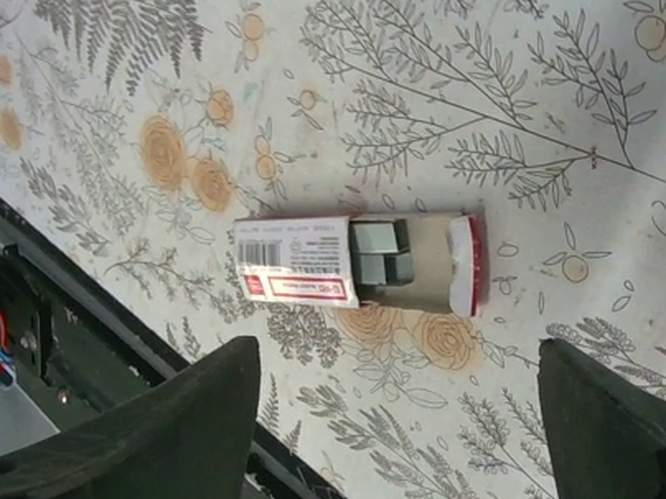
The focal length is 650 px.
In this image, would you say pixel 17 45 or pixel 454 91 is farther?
pixel 17 45

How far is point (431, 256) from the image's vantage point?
9.84 inches

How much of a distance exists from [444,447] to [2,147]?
0.387m

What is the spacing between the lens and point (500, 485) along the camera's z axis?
253 mm

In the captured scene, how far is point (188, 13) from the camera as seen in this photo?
31.5 centimetres

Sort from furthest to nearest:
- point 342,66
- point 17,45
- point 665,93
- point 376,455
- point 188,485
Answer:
point 17,45 → point 376,455 → point 342,66 → point 665,93 → point 188,485

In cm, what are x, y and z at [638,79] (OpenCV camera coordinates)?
(9.1, -5.1, 18.4)

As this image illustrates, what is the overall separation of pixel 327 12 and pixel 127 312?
0.250 m

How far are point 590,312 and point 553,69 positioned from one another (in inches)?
3.19

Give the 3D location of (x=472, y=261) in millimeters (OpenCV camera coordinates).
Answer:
(50, 4, 229)

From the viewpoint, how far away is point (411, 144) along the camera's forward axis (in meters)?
0.245

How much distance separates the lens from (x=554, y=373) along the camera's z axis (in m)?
0.129

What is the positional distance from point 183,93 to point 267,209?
0.076 metres

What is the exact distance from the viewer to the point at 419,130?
0.241 meters

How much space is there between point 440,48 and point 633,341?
0.396ft

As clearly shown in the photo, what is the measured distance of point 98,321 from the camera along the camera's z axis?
46.1cm

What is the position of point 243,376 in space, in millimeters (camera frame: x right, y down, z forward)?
(-18, 26, 135)

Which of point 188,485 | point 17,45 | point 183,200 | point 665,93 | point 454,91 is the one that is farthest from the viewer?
point 17,45

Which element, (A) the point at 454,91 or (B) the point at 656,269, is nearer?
(B) the point at 656,269

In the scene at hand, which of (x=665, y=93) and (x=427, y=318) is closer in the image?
(x=665, y=93)

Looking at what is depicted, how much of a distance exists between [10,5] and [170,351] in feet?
0.782

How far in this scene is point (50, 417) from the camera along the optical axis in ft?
1.754

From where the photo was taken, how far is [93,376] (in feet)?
1.556
